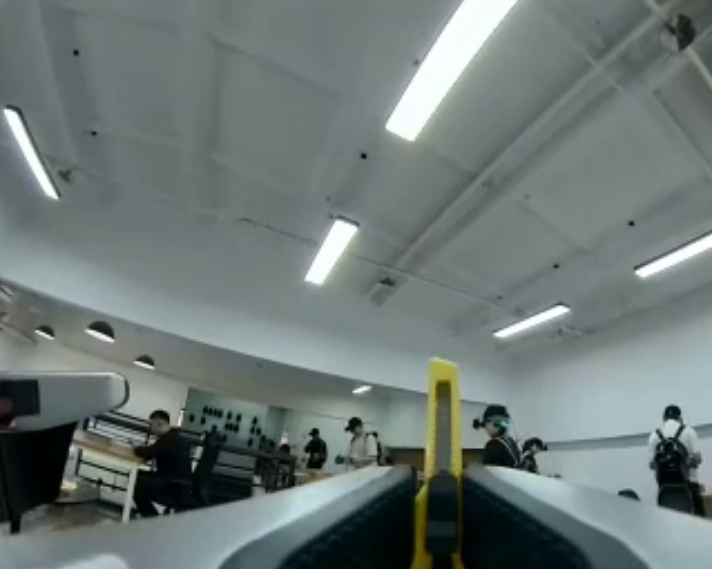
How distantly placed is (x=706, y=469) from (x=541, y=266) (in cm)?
328.2

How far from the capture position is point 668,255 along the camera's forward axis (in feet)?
7.174

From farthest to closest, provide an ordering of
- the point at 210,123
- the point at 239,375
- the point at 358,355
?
the point at 239,375, the point at 358,355, the point at 210,123

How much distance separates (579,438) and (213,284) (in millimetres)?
5751

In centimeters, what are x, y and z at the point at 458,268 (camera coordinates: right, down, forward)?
(133.4, -21.3, 427.0)

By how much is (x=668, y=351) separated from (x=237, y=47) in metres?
5.683

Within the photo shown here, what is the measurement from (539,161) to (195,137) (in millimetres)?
3344

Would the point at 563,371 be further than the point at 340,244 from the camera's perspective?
Yes

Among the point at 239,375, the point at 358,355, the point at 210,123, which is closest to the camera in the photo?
the point at 210,123

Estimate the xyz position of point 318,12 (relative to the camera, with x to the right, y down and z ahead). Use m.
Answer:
(-0.361, -1.946, 2.115)

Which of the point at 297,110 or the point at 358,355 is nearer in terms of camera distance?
the point at 297,110

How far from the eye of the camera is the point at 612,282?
3.512m

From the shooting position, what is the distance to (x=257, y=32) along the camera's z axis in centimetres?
235.0

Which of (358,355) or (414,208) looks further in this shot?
(358,355)

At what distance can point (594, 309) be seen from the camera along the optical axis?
402.0 centimetres

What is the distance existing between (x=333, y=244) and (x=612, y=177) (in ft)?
8.661

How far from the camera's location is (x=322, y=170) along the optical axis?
3.477 m

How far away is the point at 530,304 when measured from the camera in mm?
4427

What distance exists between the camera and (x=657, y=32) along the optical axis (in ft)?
4.329

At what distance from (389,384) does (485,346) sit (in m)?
2.038

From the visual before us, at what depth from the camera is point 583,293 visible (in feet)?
12.671

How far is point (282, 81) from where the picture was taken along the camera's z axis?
271.0cm

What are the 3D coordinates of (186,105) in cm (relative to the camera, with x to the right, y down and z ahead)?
(-170.6, -171.1, 306.4)
